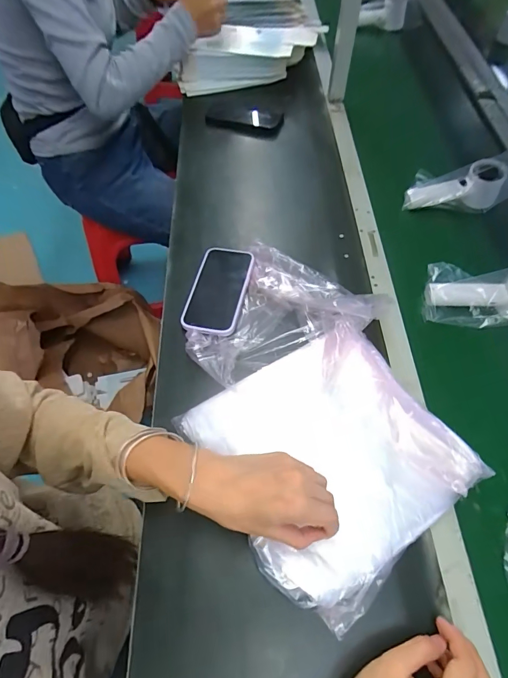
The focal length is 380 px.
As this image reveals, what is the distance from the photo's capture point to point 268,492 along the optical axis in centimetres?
29.9

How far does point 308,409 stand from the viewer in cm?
41.4

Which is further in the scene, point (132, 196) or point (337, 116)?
point (132, 196)

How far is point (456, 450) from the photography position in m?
0.388

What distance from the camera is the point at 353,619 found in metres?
0.333

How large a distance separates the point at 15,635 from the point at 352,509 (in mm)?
282

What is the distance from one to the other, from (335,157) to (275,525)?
0.673 metres

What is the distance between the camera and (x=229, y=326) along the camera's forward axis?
52.0 centimetres

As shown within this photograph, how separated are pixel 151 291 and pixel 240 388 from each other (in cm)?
127.7

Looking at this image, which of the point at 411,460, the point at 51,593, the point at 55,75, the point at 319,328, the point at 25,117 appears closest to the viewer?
the point at 51,593

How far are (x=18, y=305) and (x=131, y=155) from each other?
0.652 m

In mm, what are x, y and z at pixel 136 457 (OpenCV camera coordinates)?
(-104, 109, 338)

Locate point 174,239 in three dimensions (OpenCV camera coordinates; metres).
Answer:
(-0.127, -0.157, 0.650)

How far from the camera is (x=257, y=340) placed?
1.694 ft

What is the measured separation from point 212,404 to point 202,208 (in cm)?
34.5

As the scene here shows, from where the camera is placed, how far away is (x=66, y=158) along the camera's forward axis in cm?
90.7

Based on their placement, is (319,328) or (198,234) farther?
(198,234)

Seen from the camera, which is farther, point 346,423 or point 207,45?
point 207,45

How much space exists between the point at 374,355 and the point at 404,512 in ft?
0.611

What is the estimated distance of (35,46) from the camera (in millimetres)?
723

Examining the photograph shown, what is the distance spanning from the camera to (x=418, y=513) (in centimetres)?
36.7

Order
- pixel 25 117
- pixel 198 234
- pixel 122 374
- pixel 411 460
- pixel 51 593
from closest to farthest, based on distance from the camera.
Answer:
pixel 51 593
pixel 411 460
pixel 198 234
pixel 25 117
pixel 122 374

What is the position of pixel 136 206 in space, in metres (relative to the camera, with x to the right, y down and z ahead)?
(-0.278, -0.311, 0.971)
